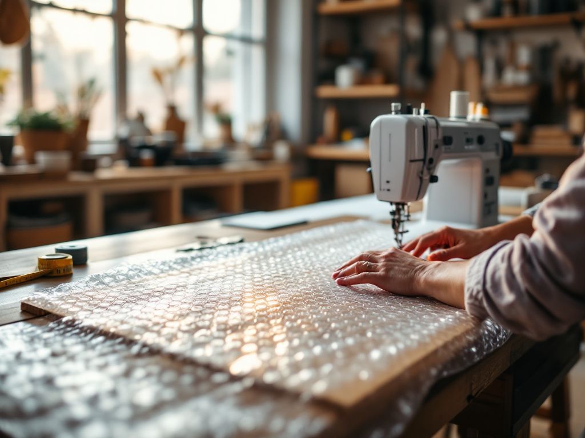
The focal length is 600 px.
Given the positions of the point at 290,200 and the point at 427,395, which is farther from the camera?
the point at 290,200

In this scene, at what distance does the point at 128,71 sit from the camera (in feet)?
12.8

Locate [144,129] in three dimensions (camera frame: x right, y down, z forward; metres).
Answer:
(-0.92, -0.56, 3.70)

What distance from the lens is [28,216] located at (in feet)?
9.69

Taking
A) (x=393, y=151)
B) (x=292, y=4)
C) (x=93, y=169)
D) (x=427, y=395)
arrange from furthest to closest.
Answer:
(x=292, y=4), (x=93, y=169), (x=393, y=151), (x=427, y=395)

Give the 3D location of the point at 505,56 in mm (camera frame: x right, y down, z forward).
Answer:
(1614, -1233, 4520)

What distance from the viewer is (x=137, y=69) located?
13.1ft

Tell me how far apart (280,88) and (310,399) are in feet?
14.7

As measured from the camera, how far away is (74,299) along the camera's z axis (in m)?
1.03

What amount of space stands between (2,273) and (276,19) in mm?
4051

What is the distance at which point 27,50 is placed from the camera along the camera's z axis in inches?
132

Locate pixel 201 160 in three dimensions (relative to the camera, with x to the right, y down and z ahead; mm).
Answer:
(-554, -359, 3648)

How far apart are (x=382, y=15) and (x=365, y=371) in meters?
4.79

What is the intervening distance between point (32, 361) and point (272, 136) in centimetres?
402

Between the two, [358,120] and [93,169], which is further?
[358,120]

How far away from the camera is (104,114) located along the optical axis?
3.84 metres

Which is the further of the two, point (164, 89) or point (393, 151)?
point (164, 89)

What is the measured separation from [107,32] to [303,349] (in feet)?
11.5

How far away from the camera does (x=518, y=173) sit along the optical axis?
4137 millimetres

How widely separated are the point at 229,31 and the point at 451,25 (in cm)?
177

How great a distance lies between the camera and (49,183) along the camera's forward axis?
279 centimetres

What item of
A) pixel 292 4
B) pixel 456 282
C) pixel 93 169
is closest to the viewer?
pixel 456 282

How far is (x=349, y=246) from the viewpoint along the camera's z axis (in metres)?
1.51
